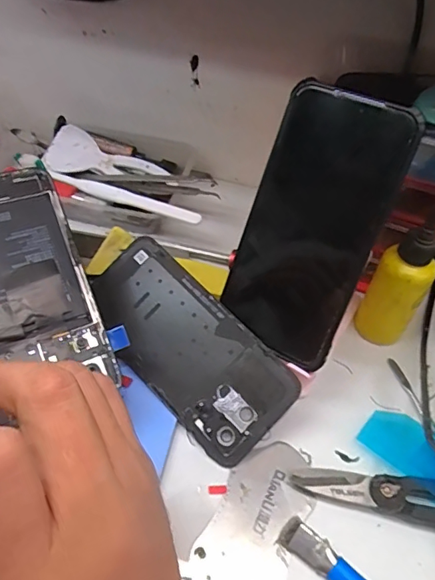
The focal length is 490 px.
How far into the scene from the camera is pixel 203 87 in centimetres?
42.1

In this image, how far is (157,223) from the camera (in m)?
0.435

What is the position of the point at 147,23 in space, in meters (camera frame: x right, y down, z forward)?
(-0.058, -0.224, 0.397)

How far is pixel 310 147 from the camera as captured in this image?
0.931 ft

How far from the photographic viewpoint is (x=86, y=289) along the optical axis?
0.995 feet

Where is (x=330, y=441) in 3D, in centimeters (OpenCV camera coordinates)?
(7.3, 9.7, 32.5)

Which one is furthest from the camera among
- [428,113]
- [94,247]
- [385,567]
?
[94,247]

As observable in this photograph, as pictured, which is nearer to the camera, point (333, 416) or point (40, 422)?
point (40, 422)

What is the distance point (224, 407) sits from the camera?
31.6 centimetres

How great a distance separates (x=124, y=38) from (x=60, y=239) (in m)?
0.219

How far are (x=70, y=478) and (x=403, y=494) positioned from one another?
0.218 metres

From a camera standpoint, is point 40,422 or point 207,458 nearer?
point 40,422

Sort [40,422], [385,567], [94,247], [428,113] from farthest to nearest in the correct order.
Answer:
1. [94,247]
2. [428,113]
3. [385,567]
4. [40,422]

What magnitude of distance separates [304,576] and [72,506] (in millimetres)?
176

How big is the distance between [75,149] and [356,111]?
11.24 inches

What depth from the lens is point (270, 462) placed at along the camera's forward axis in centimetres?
31.3

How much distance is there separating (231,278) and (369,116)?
129 mm

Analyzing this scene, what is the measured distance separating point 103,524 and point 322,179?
0.213 m

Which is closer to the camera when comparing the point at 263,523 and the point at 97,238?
the point at 263,523

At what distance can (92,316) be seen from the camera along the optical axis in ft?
0.972

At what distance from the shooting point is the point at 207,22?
38.8cm

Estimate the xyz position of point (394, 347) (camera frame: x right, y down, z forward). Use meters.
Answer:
(0.133, 0.043, 0.376)

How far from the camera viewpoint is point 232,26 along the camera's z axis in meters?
0.382
